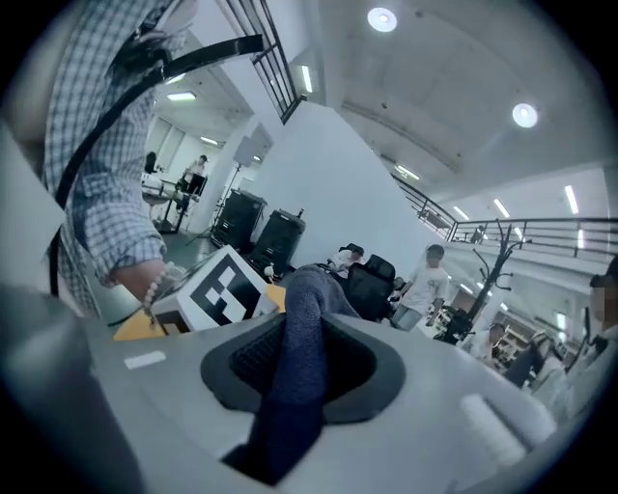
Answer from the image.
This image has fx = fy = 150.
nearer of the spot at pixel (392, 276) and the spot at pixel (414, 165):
The spot at pixel (392, 276).
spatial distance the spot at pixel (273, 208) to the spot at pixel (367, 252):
1.91m.
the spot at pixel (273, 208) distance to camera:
2.62m.
